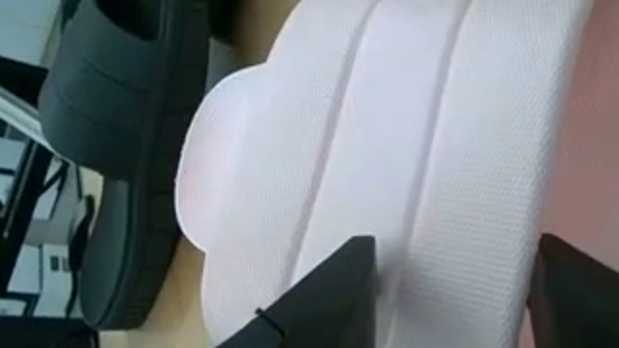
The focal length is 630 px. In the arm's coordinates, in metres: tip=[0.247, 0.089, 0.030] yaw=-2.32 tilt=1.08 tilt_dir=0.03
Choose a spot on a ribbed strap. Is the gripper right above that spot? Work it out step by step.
Ribbed strap: pixel (467, 111)
Spot straight below the gripper: (449, 259)
Offset right in the image ≈ 0.012 m
Offset up in the image ≈ 0.022 m
Image right, in the arm's axes = (cos(yaw), sin(yaw)) = (cos(-2.32), sin(-2.32)) = (-0.681, -0.732)
Image up, in the arm's axes = (-sin(yaw), cos(yaw)) = (0.732, -0.681)
Move = offset right × image right + offset up × image up = 0.012 × (-0.681, -0.732) + 0.022 × (0.732, -0.681) = (0.008, -0.024) m
New position = tip + move = (0.247, 0.089) + (0.008, -0.024) = (0.255, 0.065) m
Distance to move = √(0.008² + (-0.024)²) = 0.025 m
Lined up (within 0.02 m)? 0.025 ≥ 0.02, so no
